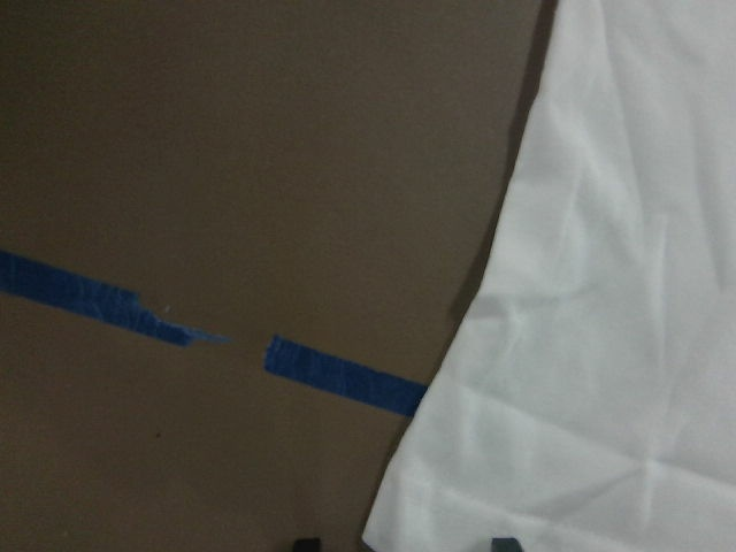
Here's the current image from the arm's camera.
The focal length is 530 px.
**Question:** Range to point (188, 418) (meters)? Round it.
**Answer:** Its depth is about 0.15 m.

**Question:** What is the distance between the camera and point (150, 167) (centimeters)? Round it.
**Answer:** It's about 14 cm away.

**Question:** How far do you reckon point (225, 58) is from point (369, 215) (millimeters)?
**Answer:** Looks like 58 mm.

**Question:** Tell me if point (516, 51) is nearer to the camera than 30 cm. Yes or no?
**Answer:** yes

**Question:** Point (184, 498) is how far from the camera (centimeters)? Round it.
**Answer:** 15 cm, roughly.

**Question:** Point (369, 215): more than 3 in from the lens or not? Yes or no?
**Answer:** yes

